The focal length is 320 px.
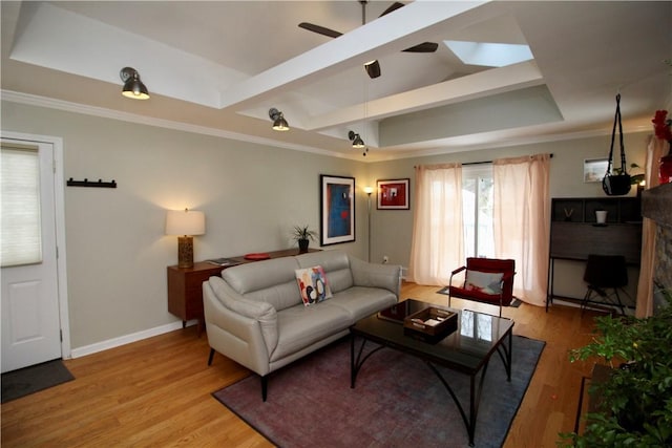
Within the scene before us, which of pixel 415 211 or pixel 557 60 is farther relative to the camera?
pixel 415 211

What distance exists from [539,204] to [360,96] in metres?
2.92

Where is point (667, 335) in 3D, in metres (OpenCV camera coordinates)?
(1.05, 0.35, 1.01)

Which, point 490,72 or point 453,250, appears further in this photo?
point 453,250

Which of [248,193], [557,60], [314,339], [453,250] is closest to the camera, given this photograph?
[557,60]

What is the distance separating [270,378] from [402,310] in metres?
1.30

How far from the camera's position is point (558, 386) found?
2516 mm

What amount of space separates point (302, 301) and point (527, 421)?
2062 mm

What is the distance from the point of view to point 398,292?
3.76 metres

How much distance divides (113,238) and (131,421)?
181cm

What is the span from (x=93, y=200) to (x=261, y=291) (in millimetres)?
1848

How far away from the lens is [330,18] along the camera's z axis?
275 centimetres

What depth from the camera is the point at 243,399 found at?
2377 mm

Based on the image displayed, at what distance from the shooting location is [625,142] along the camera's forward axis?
395cm

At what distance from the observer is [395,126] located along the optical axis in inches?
205

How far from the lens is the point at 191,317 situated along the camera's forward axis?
11.0ft

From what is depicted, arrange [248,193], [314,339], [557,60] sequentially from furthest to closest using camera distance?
[248,193], [314,339], [557,60]

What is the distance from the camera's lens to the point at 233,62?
3.18m

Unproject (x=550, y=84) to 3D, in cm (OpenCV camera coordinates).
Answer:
(176, -115, 261)

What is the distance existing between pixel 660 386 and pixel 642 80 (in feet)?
8.91

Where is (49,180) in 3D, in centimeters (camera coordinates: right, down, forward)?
(-257, -39, 286)

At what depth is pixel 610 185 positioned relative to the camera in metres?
2.69

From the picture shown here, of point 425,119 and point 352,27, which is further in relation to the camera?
point 425,119
